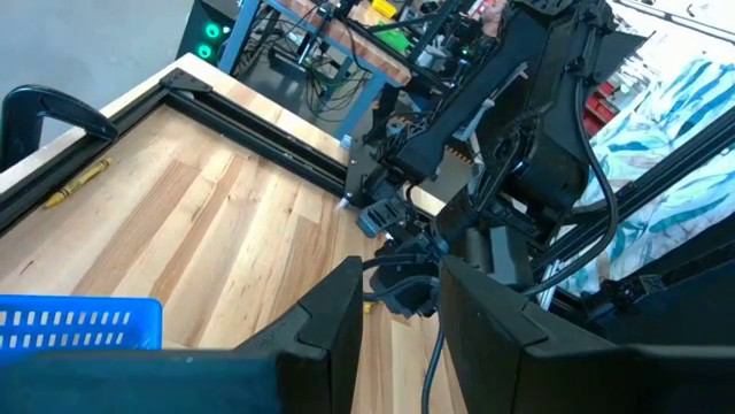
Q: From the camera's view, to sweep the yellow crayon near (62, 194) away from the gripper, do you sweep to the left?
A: Yes
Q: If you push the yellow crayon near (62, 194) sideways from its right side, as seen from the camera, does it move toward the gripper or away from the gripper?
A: Away from the gripper
